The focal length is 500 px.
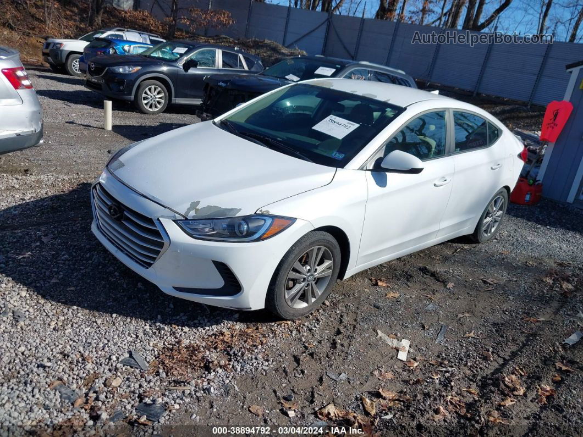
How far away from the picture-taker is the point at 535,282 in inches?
213

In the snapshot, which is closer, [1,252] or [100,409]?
[100,409]

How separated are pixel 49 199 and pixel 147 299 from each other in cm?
232

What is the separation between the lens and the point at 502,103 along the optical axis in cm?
1947

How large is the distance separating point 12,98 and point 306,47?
24.5m

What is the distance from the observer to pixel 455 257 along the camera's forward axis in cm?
568

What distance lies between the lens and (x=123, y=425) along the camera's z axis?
9.02ft

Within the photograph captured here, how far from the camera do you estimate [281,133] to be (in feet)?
14.9

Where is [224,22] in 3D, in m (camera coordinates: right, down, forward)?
(-3.73, -10.94, 27.89)

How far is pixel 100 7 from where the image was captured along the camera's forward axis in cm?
2492

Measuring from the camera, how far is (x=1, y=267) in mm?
3963

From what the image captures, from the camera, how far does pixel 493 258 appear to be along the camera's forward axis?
5844 millimetres

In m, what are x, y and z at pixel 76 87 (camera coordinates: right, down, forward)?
(-5.70, -3.48, 13.26)

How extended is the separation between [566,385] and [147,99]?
9.78 meters

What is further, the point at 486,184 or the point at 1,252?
the point at 486,184

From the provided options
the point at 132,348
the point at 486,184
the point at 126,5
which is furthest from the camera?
the point at 126,5

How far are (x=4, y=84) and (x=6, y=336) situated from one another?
3119mm

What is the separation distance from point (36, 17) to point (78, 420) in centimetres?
2520

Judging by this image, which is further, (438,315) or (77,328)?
(438,315)

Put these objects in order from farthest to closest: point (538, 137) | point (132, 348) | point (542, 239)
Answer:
1. point (538, 137)
2. point (542, 239)
3. point (132, 348)

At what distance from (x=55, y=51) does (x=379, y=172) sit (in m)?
14.4

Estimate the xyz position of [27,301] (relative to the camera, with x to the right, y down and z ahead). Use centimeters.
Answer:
(-191, 60, 362)

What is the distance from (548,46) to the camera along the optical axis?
723 inches
